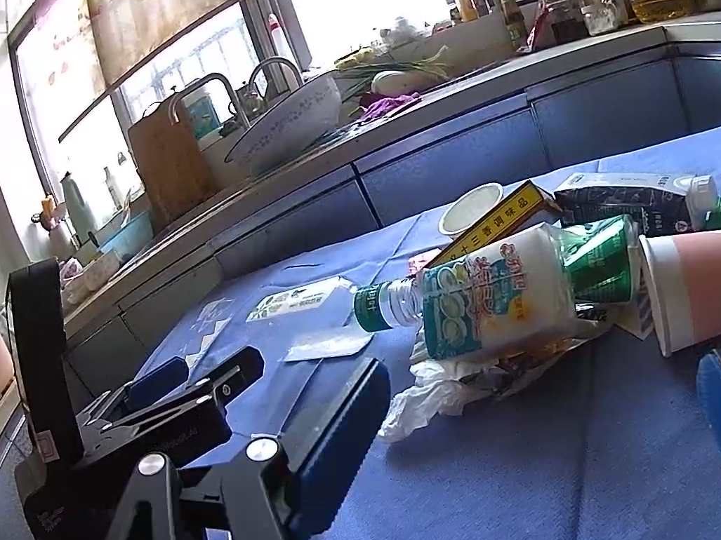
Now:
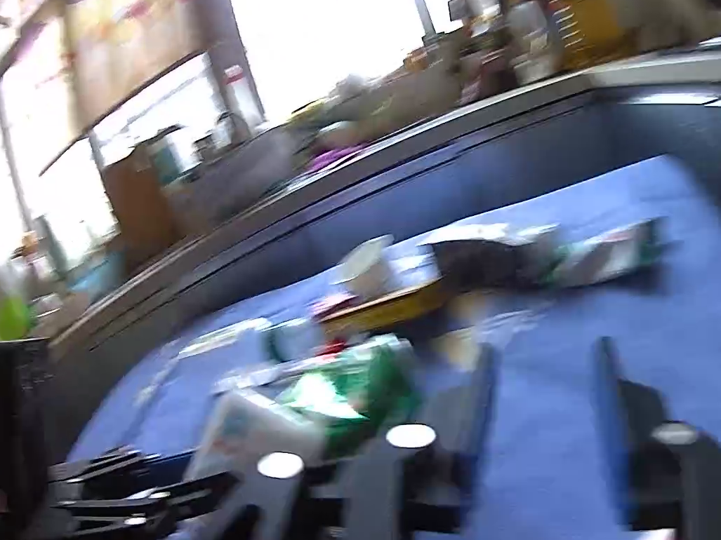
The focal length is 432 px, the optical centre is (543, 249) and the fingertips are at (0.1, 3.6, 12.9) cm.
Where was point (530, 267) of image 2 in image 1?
[692, 219]
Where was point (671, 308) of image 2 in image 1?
out of view
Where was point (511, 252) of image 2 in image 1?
[675, 202]
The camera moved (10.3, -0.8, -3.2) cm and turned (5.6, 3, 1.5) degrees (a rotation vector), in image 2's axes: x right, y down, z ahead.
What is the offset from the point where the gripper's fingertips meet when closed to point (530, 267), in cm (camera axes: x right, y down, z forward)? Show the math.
Match in image 1: (692, 219)
Lens distortion: small
With the camera's turn undone = (692, 219) rotated by (-5.6, -3, -1.5) degrees = (667, 258)
Disparity in x = 667 - 530 = 137 px
Pixels from centre = 667 - 543 = 124 px
Depth = (focal length * move right - pixels from centre * move ahead) / disparity = (432 * 10.3 - 124 * (-3.2)) / 137 = (4449.6 - (-396.8)) / 137 = 4846.4 / 137 = 35.4 cm
Right of the camera = (x - centre x) * depth / focal length = (530 - 543) * 35.4 / 432 = -1.1 cm
Down from the camera = (y - centre y) * depth / focal length = (267 - 249) * 35.4 / 432 = 1.5 cm
From the fingertips = (right, down, depth) - fingertips = (-1.1, 1.5, 35.4) - (0.1, 3.6, 12.9) = (-1.2, -2.1, 22.5) cm
Is that point where the fingertips would close? no
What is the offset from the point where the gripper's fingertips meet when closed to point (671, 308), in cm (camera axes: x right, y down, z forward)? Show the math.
Match in image 1: out of view, so can't triangulate
Estimated depth ≈ 27.9 cm
Right of the camera ≈ 8.6 cm
Down from the camera ≈ 4.0 cm
From the fingertips = (right, down, depth) - fingertips = (8.6, 4.0, 27.9) - (0.1, 3.6, 12.9) = (8.5, 0.4, 15.0) cm
Is that point where the fingertips would close? no
